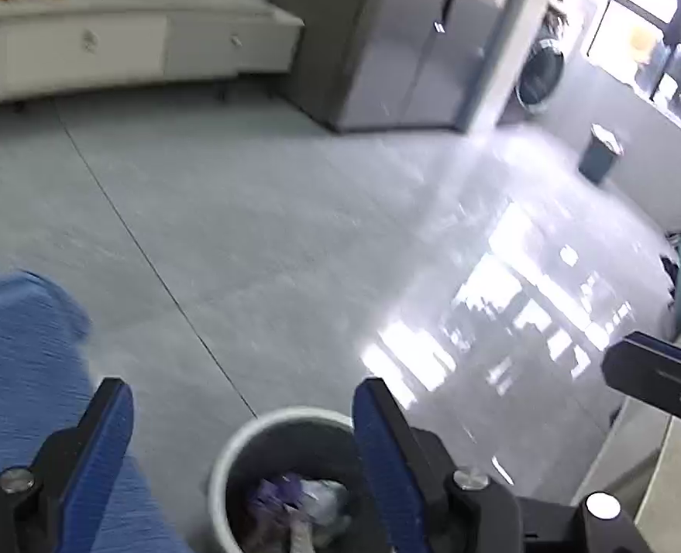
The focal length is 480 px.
Question: Which one is closer up, the surface at (292, 70) or the white-rimmed trash bin seen at (228, 475)?
Answer: The white-rimmed trash bin seen at (228, 475), by the look of it.

Question: Which one is less deep in the scene, the small dark bin seen at (602, 150) or the long white TV cabinet seen at (34, 49)?
Answer: The long white TV cabinet, it seems.

Question: Now determine: the surface at (588, 292) or the surface at (3, 238), which is farther from the camera?
Answer: The surface at (588, 292).

